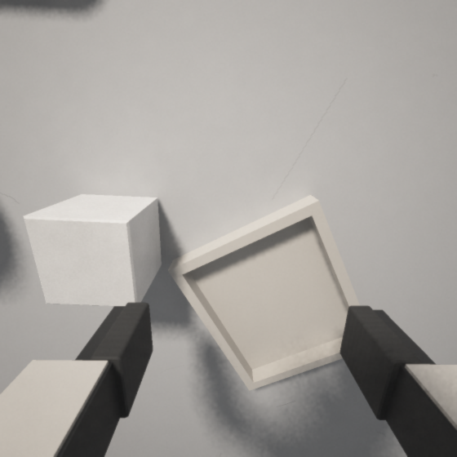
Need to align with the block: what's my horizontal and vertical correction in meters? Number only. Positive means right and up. [-0.060, 0.033]
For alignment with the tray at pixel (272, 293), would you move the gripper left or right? right
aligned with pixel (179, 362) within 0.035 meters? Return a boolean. false
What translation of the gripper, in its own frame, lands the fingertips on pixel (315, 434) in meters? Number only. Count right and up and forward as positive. [0.063, -0.150, 0.055]
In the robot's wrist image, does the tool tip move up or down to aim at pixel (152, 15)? up
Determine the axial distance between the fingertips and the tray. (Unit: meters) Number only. 0.045
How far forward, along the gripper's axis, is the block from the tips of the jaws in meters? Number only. 0.007
